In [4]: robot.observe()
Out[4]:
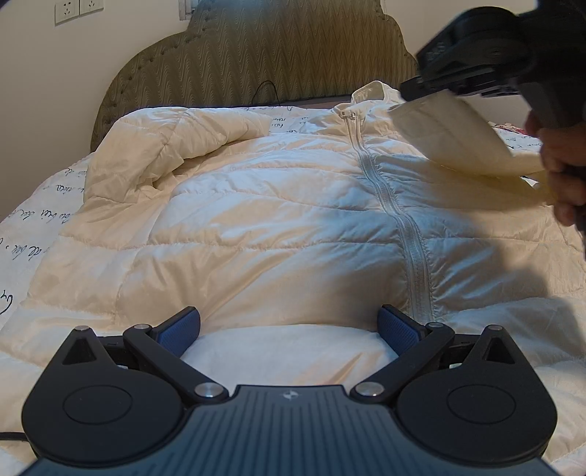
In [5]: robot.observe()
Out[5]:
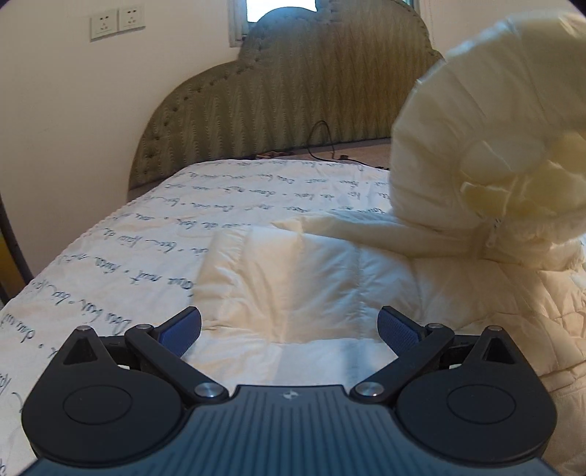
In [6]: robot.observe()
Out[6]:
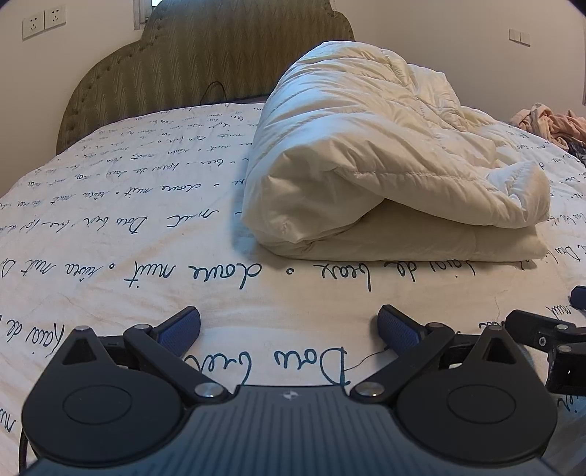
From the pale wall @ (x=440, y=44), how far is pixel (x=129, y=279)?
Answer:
90.9 inches
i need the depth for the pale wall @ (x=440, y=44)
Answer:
55.2 inches
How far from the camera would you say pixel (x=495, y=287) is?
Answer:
6.8 inches
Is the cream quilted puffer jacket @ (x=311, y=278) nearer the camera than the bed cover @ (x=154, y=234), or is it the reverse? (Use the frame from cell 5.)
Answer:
the cream quilted puffer jacket
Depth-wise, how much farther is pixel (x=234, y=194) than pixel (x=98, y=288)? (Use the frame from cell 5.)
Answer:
9.1 inches
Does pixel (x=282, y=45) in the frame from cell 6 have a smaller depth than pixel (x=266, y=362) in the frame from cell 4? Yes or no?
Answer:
no
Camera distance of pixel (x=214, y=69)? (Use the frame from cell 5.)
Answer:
27.0 inches
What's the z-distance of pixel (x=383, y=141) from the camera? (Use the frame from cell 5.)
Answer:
46.0 inches
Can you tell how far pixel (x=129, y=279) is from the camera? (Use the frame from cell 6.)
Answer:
6.9 inches
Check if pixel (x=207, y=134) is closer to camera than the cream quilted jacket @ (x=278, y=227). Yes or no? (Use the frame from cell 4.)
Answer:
no
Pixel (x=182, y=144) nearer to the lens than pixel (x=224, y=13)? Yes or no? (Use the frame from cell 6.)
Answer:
yes
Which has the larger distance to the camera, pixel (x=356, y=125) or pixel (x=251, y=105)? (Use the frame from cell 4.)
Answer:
pixel (x=251, y=105)
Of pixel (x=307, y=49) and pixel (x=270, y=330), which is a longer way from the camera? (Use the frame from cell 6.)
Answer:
pixel (x=307, y=49)
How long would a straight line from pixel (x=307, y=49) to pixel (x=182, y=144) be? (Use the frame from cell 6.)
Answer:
50.6 inches
